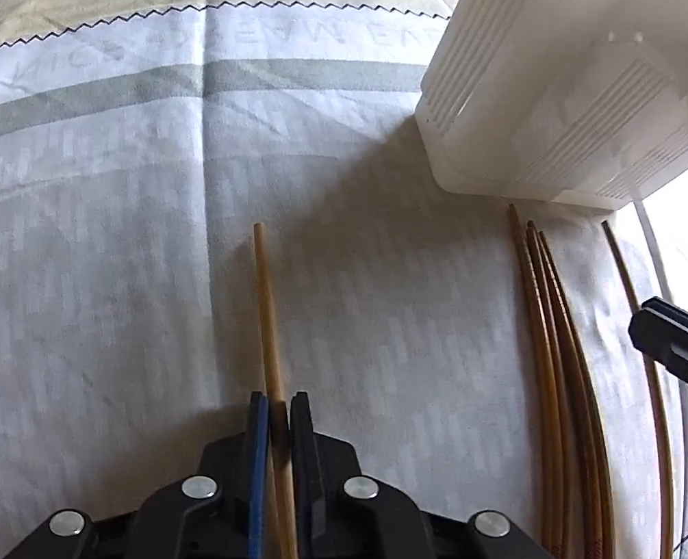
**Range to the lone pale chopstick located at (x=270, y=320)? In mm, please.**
137 mm

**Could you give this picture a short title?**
Gripper Holding a Thin Wooden Stick

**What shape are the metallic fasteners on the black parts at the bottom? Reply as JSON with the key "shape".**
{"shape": "round"}

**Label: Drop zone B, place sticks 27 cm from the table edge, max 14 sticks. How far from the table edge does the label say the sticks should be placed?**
The label says the sticks should be placed 27 cm from the table edge.

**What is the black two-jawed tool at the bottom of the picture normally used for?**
It is normally used for grasping and holding objects.

